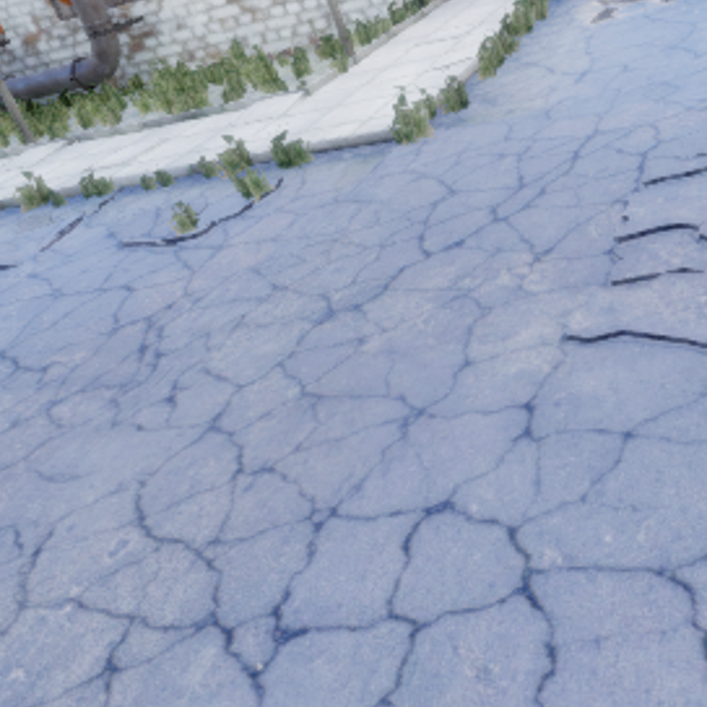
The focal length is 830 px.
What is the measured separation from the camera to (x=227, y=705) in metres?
3.56

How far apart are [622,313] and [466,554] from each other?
1.79 meters

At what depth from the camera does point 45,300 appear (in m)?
8.59

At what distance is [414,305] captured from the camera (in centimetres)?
577

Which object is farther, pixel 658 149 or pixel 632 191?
pixel 658 149

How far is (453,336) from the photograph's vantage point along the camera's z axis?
5.22 meters

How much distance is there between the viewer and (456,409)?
4.57m

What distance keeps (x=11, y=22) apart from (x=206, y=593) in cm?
2057

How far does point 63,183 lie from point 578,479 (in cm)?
1109

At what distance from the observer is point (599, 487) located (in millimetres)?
3661

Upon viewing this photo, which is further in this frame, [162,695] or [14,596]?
[14,596]

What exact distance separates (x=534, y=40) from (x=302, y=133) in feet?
12.3

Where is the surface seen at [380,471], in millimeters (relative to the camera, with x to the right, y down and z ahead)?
(178, 568, 4378)

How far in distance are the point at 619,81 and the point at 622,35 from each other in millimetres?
2230

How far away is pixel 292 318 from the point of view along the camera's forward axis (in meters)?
6.29

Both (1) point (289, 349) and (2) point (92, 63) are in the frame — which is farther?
(2) point (92, 63)

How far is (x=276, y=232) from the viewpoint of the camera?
8.03 meters

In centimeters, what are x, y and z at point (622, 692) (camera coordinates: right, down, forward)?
(92, 112, 286)

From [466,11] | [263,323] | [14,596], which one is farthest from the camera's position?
[466,11]

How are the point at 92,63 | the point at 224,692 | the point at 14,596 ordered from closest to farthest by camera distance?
the point at 224,692 → the point at 14,596 → the point at 92,63

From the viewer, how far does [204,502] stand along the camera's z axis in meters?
4.75

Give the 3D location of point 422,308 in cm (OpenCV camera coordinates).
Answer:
(50, -33, 569)

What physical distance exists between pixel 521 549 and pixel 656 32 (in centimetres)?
856
